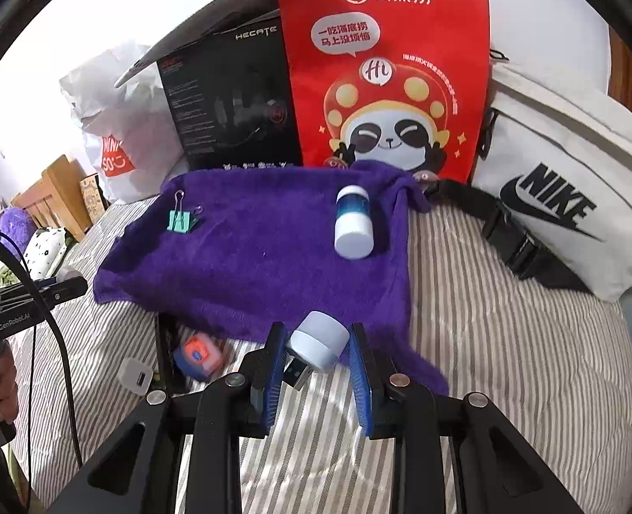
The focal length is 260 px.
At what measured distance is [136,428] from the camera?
47 millimetres

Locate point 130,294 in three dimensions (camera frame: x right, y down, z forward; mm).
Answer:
(-197, 38, 224)

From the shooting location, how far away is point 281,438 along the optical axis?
14.9 centimetres

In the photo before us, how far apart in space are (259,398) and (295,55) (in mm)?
316

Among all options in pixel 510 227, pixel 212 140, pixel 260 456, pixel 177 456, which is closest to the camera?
pixel 177 456

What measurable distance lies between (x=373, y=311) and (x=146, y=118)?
0.42m

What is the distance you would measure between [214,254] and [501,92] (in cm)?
37.8

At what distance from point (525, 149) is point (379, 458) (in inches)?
12.59

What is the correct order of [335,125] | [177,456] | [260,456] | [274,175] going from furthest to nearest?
[274,175], [335,125], [260,456], [177,456]

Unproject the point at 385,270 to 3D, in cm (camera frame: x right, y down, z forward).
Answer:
(6.2, 1.2, 23.0)

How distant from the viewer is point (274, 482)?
12.5cm

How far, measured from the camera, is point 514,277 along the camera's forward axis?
214 mm

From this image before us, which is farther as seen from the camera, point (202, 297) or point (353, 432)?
point (202, 297)

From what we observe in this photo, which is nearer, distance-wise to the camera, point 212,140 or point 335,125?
point 335,125

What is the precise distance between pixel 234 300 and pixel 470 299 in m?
0.22

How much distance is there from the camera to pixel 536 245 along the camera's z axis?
184mm

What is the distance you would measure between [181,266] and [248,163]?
194mm

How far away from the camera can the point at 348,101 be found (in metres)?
0.26

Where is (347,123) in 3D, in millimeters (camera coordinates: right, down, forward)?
(37, -158, 279)

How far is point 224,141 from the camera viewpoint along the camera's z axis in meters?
0.35

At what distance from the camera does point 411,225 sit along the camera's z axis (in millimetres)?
279

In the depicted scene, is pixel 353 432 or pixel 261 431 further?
pixel 353 432

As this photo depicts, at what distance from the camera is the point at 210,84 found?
284mm
